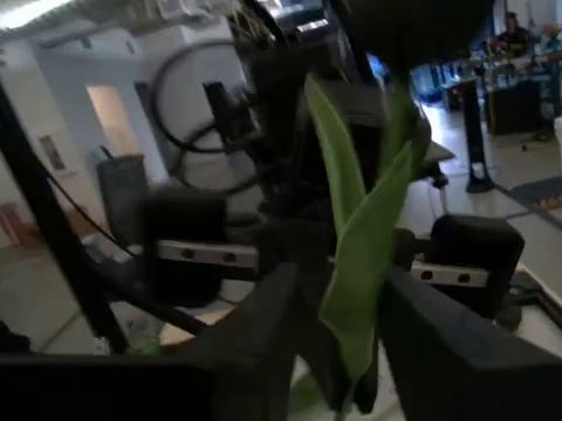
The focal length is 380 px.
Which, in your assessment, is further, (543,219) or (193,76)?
(193,76)

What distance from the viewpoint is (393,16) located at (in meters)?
0.093

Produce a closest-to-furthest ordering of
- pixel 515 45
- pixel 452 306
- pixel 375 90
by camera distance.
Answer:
pixel 452 306 → pixel 375 90 → pixel 515 45

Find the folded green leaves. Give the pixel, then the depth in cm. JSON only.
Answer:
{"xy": [357, 291], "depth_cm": 9.9}

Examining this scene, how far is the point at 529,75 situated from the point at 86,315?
204.74 inches

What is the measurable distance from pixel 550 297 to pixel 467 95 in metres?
3.213

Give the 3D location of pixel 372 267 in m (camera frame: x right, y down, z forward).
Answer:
(0.024, 0.015, 0.096)

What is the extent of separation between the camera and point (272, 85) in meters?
0.229

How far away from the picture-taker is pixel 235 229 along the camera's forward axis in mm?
194

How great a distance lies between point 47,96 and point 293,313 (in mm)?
5930

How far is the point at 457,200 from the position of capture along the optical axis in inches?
127.84

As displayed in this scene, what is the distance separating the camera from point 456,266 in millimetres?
193

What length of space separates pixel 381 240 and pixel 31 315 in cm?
401.4

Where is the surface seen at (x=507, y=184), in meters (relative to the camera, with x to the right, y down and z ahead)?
(2.037, -0.237, 3.275)

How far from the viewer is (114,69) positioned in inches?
207.92

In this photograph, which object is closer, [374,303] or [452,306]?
[452,306]

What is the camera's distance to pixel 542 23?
164.52 inches

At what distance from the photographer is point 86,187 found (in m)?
5.344
